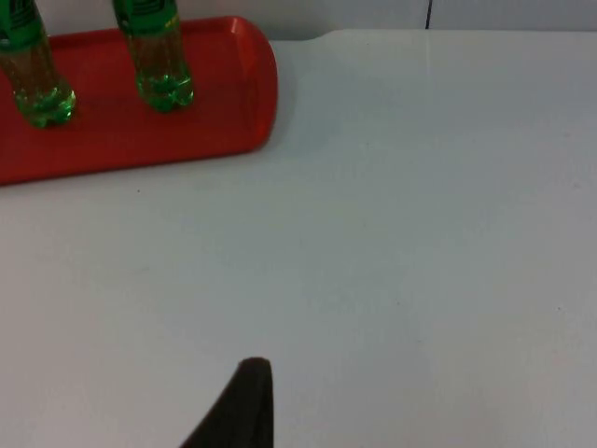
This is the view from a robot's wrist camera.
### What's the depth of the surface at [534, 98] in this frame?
62.9 centimeters

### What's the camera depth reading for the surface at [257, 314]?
46.4 centimeters

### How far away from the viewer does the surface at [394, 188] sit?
54.9 centimeters

